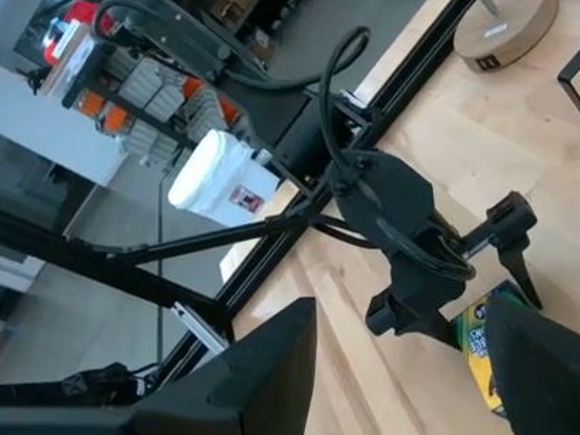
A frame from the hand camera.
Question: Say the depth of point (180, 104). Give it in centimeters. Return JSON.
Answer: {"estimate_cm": 271.3}

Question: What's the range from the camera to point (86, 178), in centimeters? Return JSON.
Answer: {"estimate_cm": 581.1}

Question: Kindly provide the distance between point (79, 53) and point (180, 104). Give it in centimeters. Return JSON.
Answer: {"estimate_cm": 52.7}

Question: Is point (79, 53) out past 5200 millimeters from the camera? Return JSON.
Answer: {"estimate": false}

